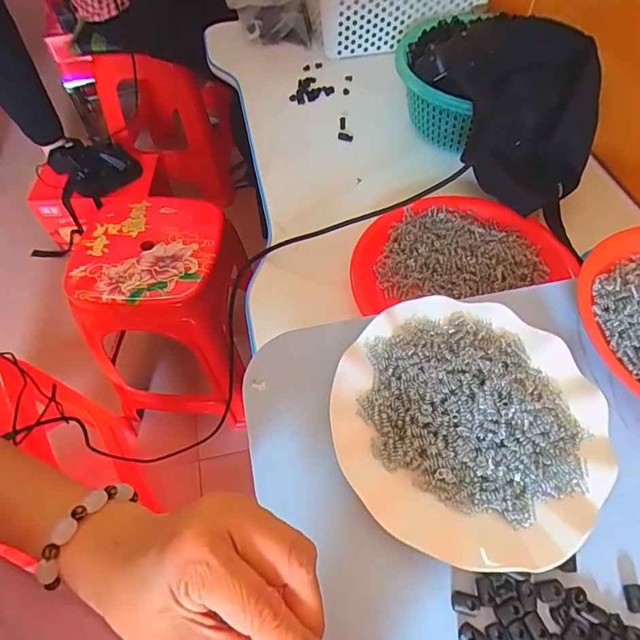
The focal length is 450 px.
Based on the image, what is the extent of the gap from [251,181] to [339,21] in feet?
2.244

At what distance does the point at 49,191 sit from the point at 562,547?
49.01 inches

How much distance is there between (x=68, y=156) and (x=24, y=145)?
0.346 meters

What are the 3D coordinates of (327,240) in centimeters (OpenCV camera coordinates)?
(0.8, -8.2, 46.5)

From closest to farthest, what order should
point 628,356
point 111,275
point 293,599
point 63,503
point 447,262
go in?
1. point 293,599
2. point 63,503
3. point 628,356
4. point 447,262
5. point 111,275

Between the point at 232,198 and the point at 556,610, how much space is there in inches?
50.46

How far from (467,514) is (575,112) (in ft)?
1.416

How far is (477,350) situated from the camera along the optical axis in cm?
32.9

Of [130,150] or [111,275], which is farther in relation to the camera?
[130,150]

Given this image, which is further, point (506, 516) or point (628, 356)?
point (628, 356)

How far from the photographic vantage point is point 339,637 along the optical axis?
266 mm

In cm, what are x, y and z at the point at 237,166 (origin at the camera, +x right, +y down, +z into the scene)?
(-24.5, -45.5, 134.0)

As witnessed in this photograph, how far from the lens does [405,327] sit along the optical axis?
348mm

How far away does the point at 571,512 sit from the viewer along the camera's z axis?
0.278 m

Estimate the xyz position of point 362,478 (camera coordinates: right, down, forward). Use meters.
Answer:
(0.028, 0.103, 0.292)

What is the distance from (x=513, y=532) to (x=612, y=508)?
77mm

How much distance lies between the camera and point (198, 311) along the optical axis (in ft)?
2.498

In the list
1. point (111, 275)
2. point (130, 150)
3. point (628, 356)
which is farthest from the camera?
point (130, 150)

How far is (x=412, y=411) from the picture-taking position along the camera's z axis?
1.023ft

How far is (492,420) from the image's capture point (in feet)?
0.987

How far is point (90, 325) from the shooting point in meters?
0.776

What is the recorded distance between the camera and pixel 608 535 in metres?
0.291

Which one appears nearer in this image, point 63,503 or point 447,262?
point 63,503
